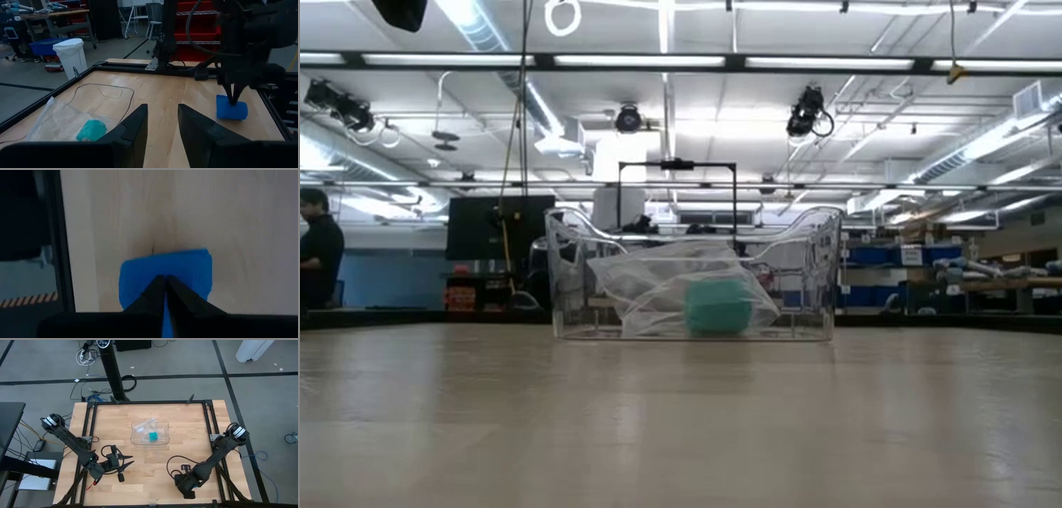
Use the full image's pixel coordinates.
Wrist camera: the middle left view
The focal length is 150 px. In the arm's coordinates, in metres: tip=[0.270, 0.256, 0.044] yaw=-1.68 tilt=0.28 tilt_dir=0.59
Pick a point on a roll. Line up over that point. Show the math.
Roll: at (139, 271)
Going straight down, the gripper lands at: (168, 266)
Gap right in the image ≈ -0.020 m
Gap up in the image ≈ 0.006 m, after correcting for the viewing angle (in raw pixels, the point is below the landing spot)
Image right, in the arm's axes = (cos(yaw), sin(yaw)) = (cos(-1.68), sin(-1.68)) = (-0.109, -0.994)
Image up, in the arm's axes = (-sin(yaw), cos(yaw)) = (0.994, -0.109)
Move = gap right × image right + gap up × image up = -0.020 × (-0.109, -0.994) + 0.006 × (0.994, -0.109) = (0.008, 0.019) m
Target = tip + move = (0.270, 0.256) + (0.008, 0.019) = (0.278, 0.275) m
Distance to move = √(0.008² + 0.019²) = 0.021 m
Lined up before the move (within 0.02 m)? 0.021 ≥ 0.02, so no
